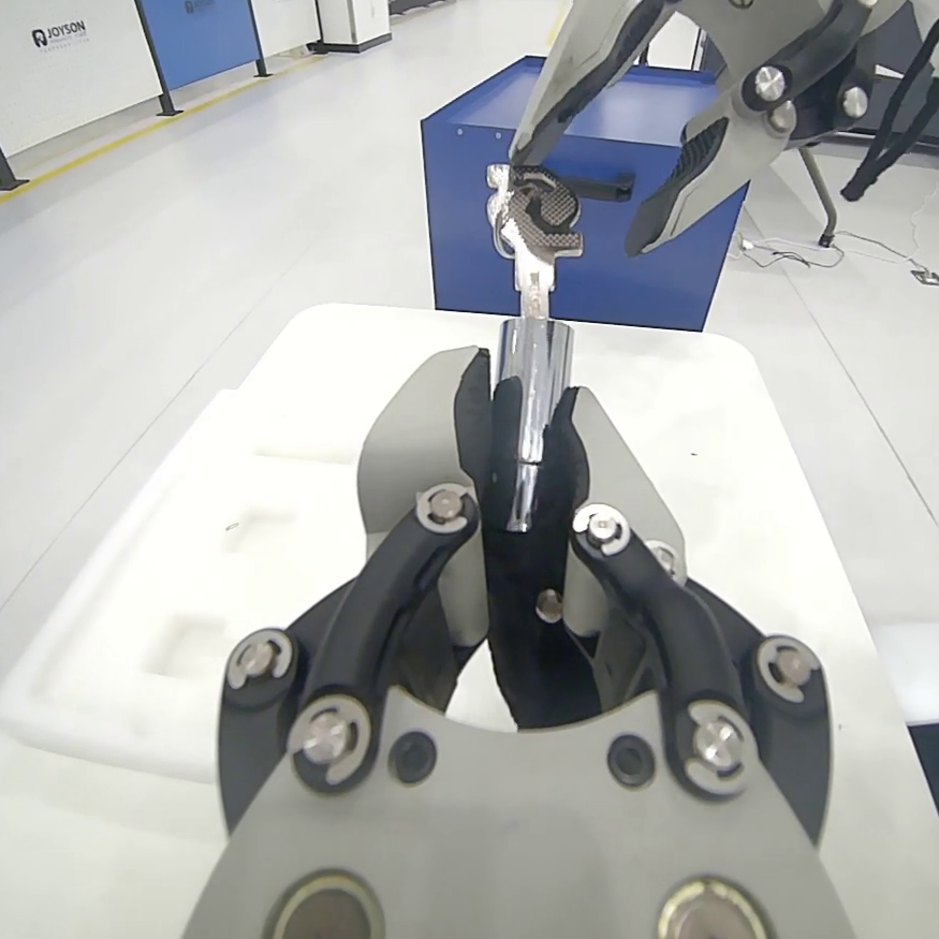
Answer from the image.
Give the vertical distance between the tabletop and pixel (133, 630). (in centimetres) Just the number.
2.8
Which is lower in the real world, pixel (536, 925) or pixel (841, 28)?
pixel (536, 925)
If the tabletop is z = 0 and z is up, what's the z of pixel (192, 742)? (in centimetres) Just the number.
3.4
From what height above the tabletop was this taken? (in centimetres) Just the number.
36.8
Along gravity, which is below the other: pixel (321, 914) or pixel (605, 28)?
pixel (321, 914)
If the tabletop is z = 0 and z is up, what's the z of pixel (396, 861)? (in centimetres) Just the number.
30.1
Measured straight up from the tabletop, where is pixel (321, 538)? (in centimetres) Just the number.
3.1
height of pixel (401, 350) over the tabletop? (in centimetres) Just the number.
0.0
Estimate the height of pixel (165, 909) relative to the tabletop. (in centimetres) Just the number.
0.0
